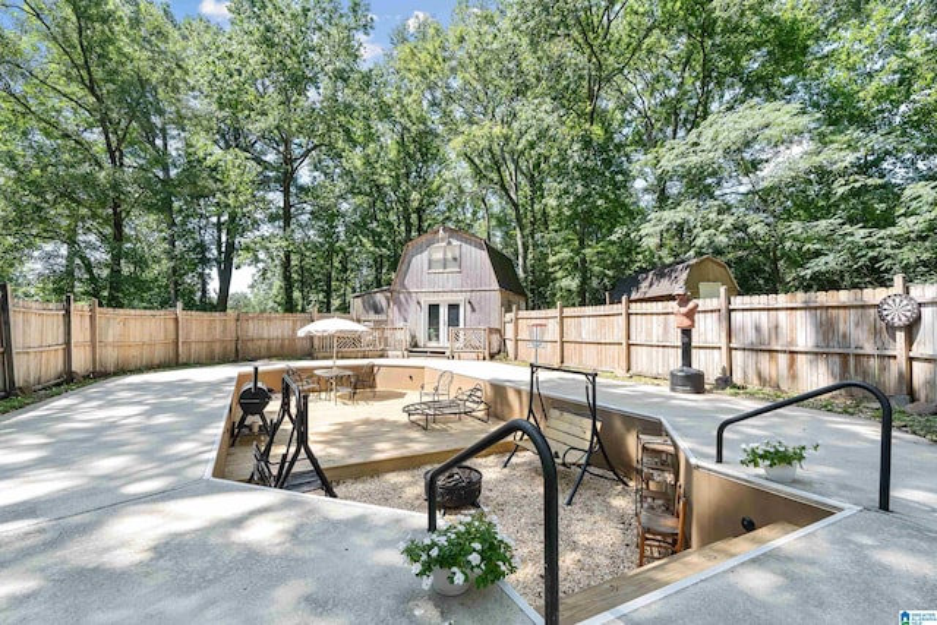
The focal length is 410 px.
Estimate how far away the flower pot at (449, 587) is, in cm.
178.6
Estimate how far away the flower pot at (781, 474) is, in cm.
296.9
